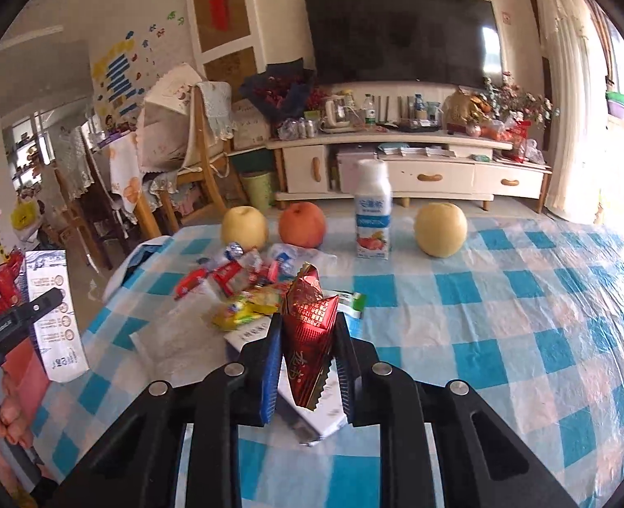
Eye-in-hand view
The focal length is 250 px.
Tell me the distance between the spot at pixel (272,41) and the spot at pixel (303,109). Answer in feet. Tell me briefly. Answer: Looks like 1.9 ft.
distance from camera to the spot at pixel (485,178) (feet)? Tell me briefly. Answer: Around 3.9 ft.
What is the distance between the camera and the spot at pixel (272,41) (feet)? Tell me briefly. Answer: About 4.0 ft.
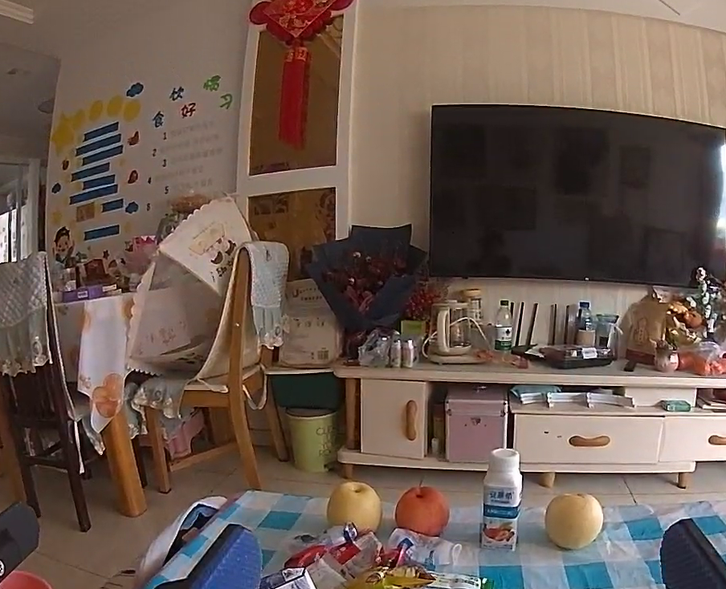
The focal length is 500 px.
Tell me the distance between the spot at pixel (144,583) and the spot at pixel (275,465). Answer in feet. Tell me briefly. Answer: Looks like 4.8 ft.
distance from camera to the spot at pixel (144,583) (feet)? Tell me briefly. Answer: Around 1.8 ft.
What is the distance between the camera and the spot at pixel (275,465) (feet)? Tell me briefly. Answer: About 6.6 ft.
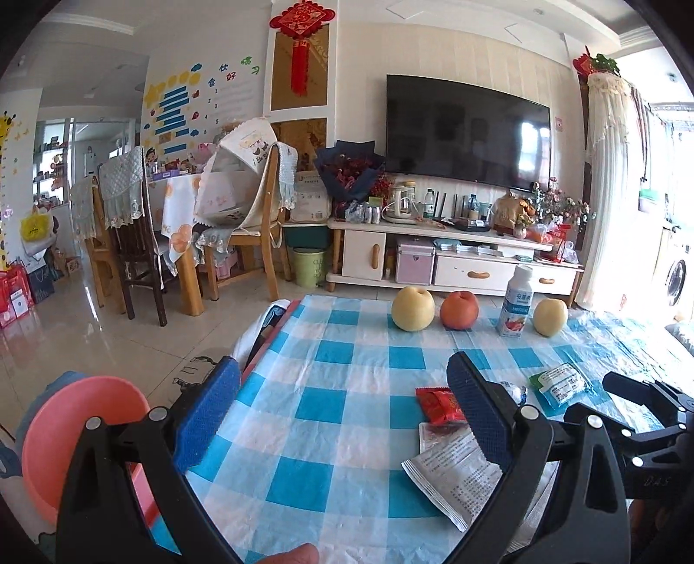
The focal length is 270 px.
Tell me the distance between the spot at pixel (142,273) and the spot at pixel (289,140). Answer in feet. Tell me briefly. Answer: Looks like 4.3 ft.
distance from camera to the spot at pixel (142,273) (feet)? Tell me briefly. Answer: Around 4.2 ft.
What is the distance between the camera and the spot at pixel (396,442) (feet)? Tell me briefly. Answer: About 0.8 ft.
